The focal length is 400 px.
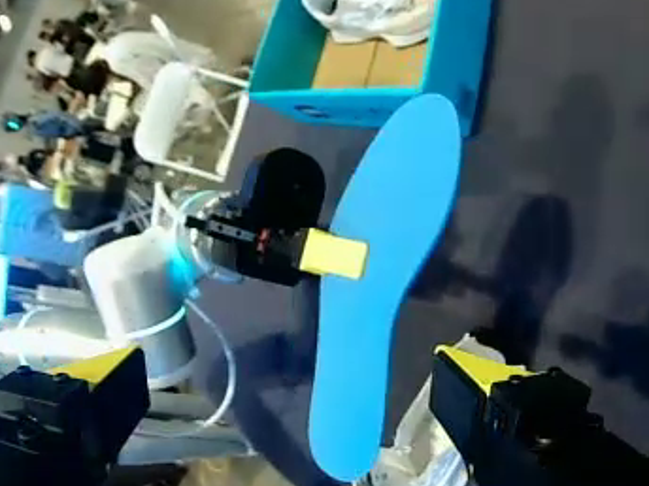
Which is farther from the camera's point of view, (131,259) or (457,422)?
(131,259)

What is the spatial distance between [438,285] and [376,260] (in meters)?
0.32

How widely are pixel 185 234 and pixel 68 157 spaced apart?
4.04 m

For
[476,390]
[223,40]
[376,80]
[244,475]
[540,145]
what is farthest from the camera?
[223,40]

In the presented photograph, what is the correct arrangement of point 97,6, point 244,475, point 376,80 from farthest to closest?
1. point 97,6
2. point 244,475
3. point 376,80

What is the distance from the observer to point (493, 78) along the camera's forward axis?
490mm

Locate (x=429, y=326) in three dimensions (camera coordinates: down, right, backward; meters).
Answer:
(0.115, 0.142, -0.519)

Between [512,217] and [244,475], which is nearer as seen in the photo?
[512,217]

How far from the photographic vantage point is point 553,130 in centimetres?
42.7

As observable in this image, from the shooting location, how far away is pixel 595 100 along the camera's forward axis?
38.7 cm

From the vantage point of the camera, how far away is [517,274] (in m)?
0.45

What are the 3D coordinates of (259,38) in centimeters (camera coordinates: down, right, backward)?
(-135.1, -41.5, -235.5)

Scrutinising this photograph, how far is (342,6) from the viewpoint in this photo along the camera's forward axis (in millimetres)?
565

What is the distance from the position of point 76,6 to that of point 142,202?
5022 millimetres

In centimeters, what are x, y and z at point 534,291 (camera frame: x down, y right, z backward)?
(6.2, 25.3, -42.8)

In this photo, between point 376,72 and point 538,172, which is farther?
point 376,72

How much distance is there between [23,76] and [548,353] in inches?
282.86

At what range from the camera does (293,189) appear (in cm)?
33.1

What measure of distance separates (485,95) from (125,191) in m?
2.60

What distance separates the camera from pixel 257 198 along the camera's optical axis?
0.32 meters

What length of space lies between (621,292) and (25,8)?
7571mm

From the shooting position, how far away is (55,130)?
2.64 meters

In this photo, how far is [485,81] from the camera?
497 mm
